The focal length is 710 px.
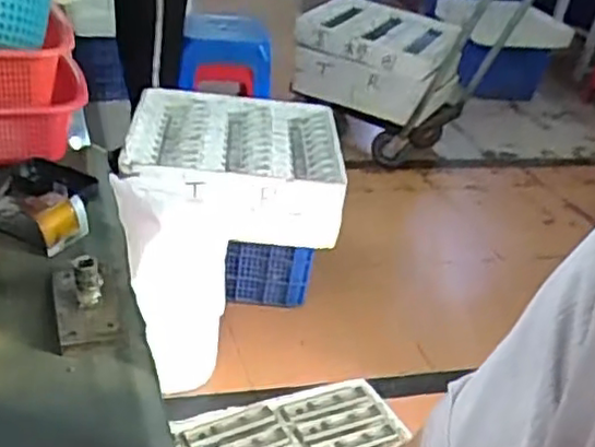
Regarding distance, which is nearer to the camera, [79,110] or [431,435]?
[431,435]

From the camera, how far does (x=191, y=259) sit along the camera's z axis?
1.524 m

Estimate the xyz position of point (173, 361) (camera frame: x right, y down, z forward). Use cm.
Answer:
(-28.4, 31.3, 156.4)

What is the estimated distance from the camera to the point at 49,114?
2.846ft

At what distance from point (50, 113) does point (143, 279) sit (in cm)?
64.4

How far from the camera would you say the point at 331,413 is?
1.149m

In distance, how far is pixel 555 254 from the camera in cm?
271.5

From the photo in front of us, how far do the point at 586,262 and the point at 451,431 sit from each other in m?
0.111

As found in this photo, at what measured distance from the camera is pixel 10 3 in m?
0.814

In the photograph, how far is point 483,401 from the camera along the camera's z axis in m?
0.348

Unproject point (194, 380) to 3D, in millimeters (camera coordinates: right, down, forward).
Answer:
(-241, 369, 1607)

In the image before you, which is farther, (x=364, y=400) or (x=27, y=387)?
(x=364, y=400)

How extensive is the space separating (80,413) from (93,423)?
0.016 metres

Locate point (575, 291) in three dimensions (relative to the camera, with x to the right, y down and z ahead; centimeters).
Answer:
(11.6, 3.0, 30.6)

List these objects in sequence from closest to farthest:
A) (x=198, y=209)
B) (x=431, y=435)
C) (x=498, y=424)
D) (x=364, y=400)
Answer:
(x=498, y=424) < (x=431, y=435) < (x=364, y=400) < (x=198, y=209)

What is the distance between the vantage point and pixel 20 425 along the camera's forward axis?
0.540 metres

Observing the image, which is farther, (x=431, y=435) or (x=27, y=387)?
(x=27, y=387)

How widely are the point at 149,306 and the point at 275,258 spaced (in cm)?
49.5

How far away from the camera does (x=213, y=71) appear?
2.577 meters

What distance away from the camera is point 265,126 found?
204.5cm

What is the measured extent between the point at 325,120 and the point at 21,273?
4.989 feet

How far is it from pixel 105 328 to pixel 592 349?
451mm

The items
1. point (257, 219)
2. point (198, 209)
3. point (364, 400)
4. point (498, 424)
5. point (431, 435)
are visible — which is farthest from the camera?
point (257, 219)
